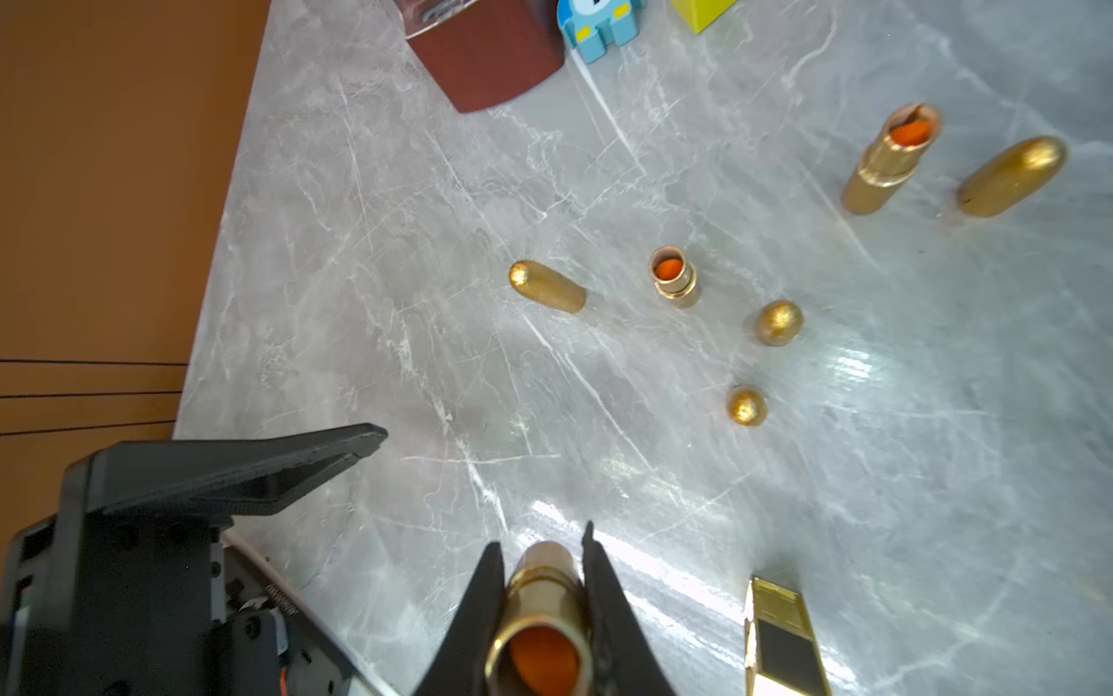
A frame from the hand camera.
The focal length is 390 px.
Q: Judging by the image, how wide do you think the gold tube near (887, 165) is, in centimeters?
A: 2.0 centimeters
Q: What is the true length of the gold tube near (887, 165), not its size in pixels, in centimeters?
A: 5.3 centimeters
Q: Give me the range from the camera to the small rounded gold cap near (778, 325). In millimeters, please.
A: 171 millimeters
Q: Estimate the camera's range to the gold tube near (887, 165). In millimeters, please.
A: 151 millimeters
